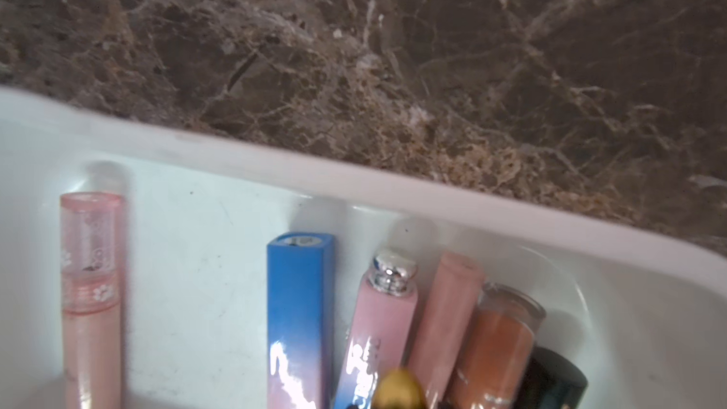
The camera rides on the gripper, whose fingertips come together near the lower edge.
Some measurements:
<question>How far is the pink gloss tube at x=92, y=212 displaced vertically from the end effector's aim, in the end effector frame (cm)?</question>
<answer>Up 3.4 cm</answer>
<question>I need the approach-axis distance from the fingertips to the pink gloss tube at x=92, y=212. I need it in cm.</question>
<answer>Approximately 4.2 cm</answer>
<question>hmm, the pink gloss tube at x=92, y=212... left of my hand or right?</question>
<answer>Left</answer>
